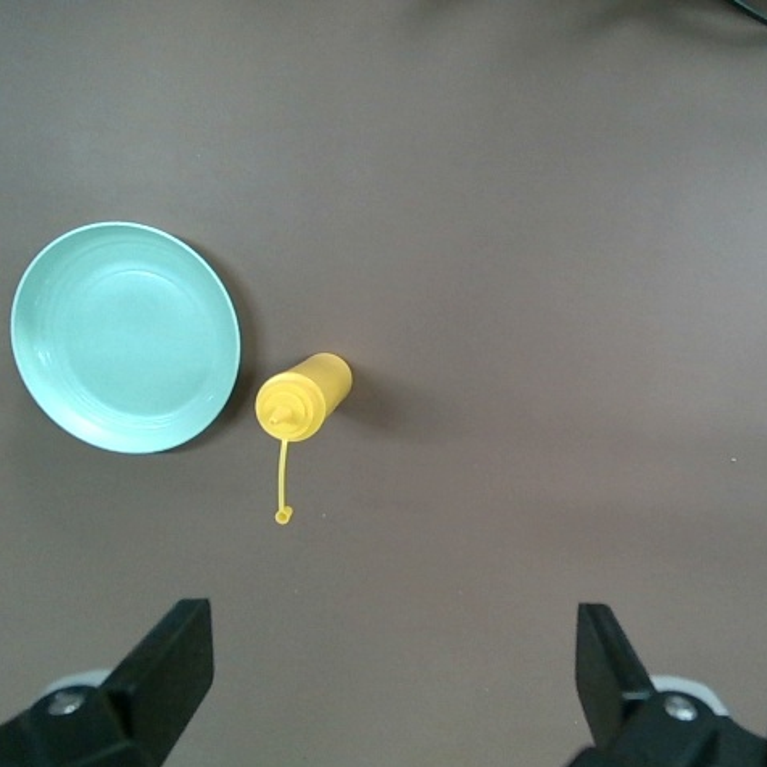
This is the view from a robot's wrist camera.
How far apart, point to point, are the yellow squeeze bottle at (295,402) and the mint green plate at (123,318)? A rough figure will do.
246mm
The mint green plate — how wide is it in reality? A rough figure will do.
197mm
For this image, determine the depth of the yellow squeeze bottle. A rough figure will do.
404mm
